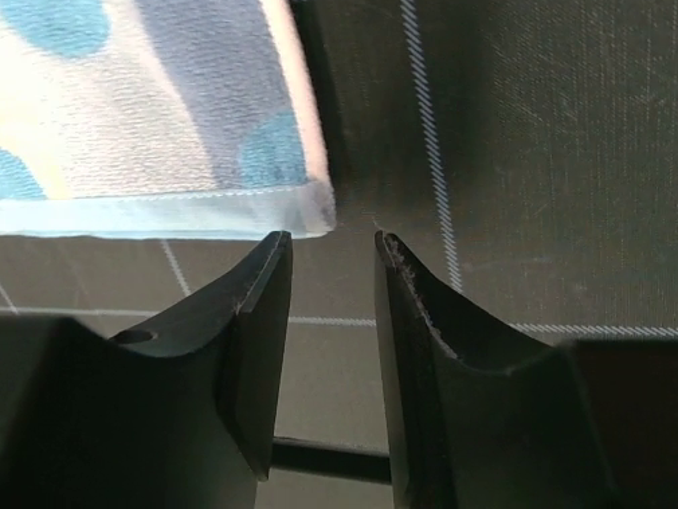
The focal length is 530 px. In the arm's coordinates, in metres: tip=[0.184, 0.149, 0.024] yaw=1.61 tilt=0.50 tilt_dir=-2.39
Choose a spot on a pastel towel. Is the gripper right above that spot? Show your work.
Pastel towel: pixel (110, 85)
Where the gripper would land: (349, 220)
Error right in the picture ~ -0.073 m
Error up in the picture ~ 0.038 m
Picture right, in the arm's axes = (cos(yaw), sin(yaw)) = (cos(1.61), sin(1.61)) = (-0.039, 0.999)
Picture up, in the arm's axes = (-sin(yaw), cos(yaw)) = (-0.999, -0.039)
Move = error right * picture right + error up * picture up = -0.073 * (-0.039, 0.999) + 0.038 * (-0.999, -0.039) = (-0.035, -0.074) m
Target = tip + move = (0.184, 0.149) + (-0.035, -0.074) = (0.149, 0.075) m
Distance to move = sqrt((-0.035)**2 + (-0.074)**2) = 0.082 m
Lined up (within 0.02 m)? 0.082 >= 0.02, so no
